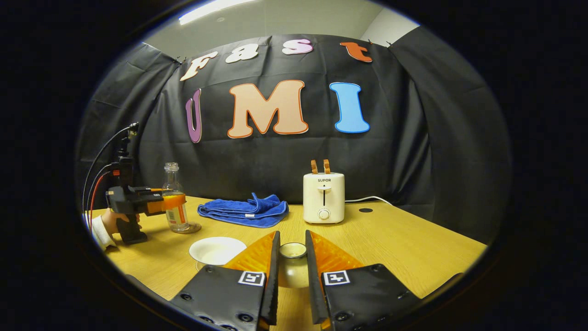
If the white toaster got shoved toward the bottle at (172, 189), would it move to the right from the camera's view?
no

If the robot was trying to centre the bottle at (172, 189), did its aim overshoot to the right?
yes

